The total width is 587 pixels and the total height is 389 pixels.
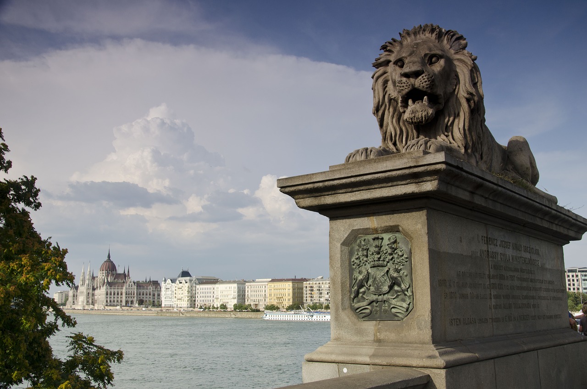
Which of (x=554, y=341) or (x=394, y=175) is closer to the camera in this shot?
(x=394, y=175)

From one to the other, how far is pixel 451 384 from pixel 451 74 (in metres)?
2.81

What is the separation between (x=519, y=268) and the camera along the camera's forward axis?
5414 millimetres

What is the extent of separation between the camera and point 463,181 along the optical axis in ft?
13.4

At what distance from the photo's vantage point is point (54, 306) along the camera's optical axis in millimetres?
13680

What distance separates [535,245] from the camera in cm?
585

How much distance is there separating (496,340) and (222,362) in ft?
125

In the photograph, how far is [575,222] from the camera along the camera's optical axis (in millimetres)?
6316

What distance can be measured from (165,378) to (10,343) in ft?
75.7

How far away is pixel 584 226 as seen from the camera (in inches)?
259

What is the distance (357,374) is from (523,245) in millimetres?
2792

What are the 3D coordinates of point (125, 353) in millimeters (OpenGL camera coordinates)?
(-14013, -13266, -47125)

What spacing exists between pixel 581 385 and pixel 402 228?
3399mm

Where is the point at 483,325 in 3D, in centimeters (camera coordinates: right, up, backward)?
(154, -106, -457)

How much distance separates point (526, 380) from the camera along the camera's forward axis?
4.82 meters

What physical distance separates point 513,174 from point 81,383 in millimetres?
10712

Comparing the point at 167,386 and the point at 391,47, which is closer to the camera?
the point at 391,47

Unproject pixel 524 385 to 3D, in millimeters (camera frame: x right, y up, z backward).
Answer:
(1961, -1613, -4777)

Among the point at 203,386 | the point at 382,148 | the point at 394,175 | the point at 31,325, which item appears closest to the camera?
the point at 394,175

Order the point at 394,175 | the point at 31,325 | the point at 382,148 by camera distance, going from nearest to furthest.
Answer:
the point at 394,175 < the point at 382,148 < the point at 31,325

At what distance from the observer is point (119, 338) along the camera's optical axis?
6359cm

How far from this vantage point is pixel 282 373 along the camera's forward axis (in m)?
33.7

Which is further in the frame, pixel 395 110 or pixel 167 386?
pixel 167 386
